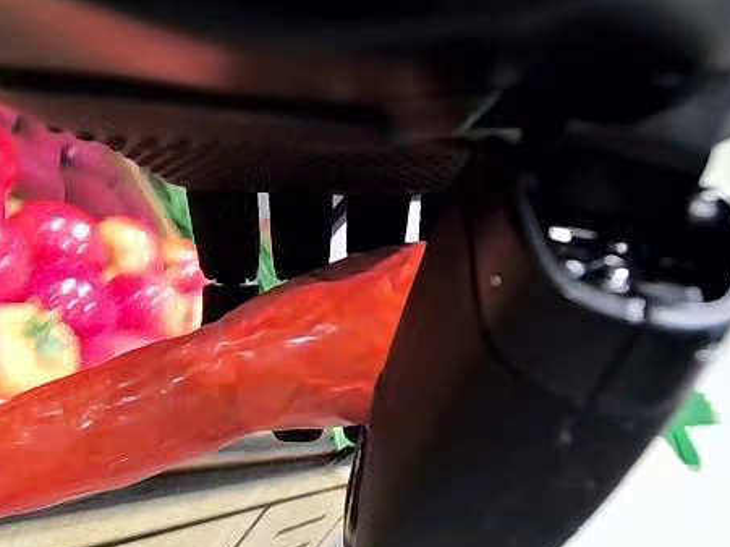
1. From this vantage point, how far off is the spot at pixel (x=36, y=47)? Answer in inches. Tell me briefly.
Roughly 1.9 inches.
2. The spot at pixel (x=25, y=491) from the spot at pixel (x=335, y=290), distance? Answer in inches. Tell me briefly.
3.1 inches
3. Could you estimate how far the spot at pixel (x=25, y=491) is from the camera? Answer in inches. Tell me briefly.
Around 3.9 inches.
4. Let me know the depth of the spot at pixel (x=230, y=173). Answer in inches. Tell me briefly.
Looks like 3.6 inches.
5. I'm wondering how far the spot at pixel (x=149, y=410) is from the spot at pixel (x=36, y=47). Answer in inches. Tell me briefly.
roughly 2.8 inches
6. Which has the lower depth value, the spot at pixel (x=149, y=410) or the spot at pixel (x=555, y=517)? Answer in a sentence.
The closer one is the spot at pixel (x=555, y=517).
